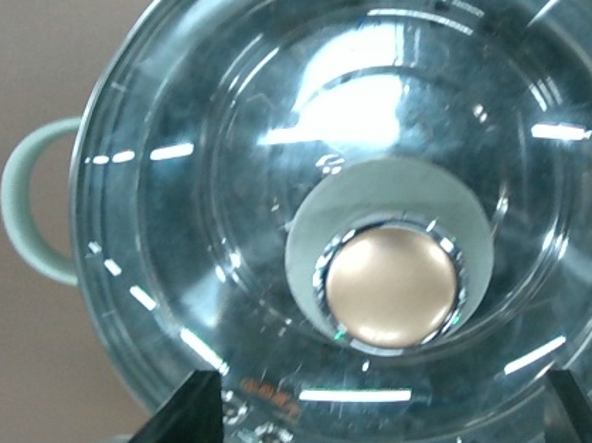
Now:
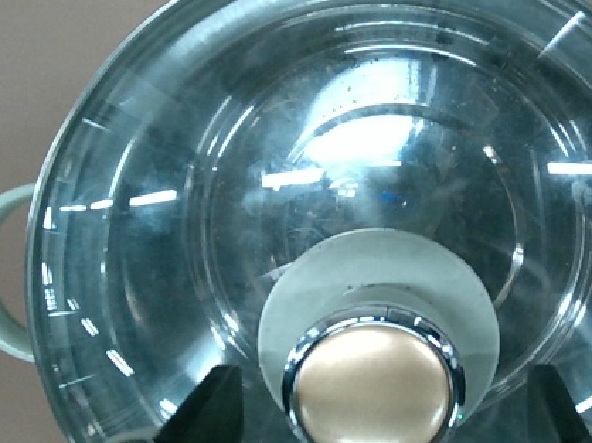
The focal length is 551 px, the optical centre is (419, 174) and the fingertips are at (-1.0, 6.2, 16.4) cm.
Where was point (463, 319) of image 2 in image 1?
[464, 234]
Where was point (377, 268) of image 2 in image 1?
[391, 189]
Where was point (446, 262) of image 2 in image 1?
[450, 187]
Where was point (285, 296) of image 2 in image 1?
[311, 212]
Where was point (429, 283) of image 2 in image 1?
[436, 203]
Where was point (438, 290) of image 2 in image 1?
[444, 210]
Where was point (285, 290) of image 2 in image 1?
[311, 208]
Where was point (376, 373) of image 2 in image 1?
[394, 269]
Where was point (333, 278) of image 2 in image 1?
[353, 197]
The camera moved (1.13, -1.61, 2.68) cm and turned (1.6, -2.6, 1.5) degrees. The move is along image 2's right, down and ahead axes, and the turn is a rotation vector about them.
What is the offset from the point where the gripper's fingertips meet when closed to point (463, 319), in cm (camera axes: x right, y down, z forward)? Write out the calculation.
In image 1: (464, 234)
Lens distortion: small
With the camera's turn undone = (464, 234) rotated by (-1.6, 2.6, -1.5) degrees = (491, 248)
Shift in y = 248 - 319 = -71 px
Pixels from centre = 248 - 174 = 74 px
Depth = (focal length * move down - pixels from centre * move ahead) / shift = (551 * (-1.61) - 74 * 2.68) / (-71) = (-887.11 - 198.32) / (-71) = -1085.43 / (-71) = 15.3 cm
Right of the camera = (x - centre x) * depth / focal length = (463 - 419) * 15.3 / 551 = 1.2 cm
Down from the camera = (y - centre y) * depth / focal length = (319 - 174) * 15.3 / 551 = 4.0 cm
Offset = (right, down, depth) - fingertips = (1.2, 4.0, 15.3) - (-1.0, 6.2, 16.4) = (2.2, -2.2, -1.1) cm
If I closed now, would that point be between the fingertips? no
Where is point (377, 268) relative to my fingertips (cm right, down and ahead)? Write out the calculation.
In image 1: (391, 189)
Lens distortion: small
With the camera's turn undone = (391, 189) rotated by (-1.6, 2.6, -1.5) degrees = (417, 205)
Shift in y = 205 - 268 = -63 px
Pixels from centre = 205 - 174 = 31 px
Depth = (focal length * move down - pixels from centre * move ahead) / shift = (551 * (-1.61) - 31 * 2.68) / (-63) = (-887.11 - 83.08) / (-63) = -970.19 / (-63) = 15.4 cm
Right of the camera = (x - centre x) * depth / focal length = (377 - 419) * 15.4 / 551 = -1.2 cm
Down from the camera = (y - centre y) * depth / focal length = (268 - 174) * 15.4 / 551 = 2.6 cm
Offset = (right, down, depth) - fingertips = (-1.2, 2.6, 15.4) - (-1.0, 6.2, 16.4) = (-0.2, -3.6, -1.0) cm
If I closed now, would that point be between the fingertips? no
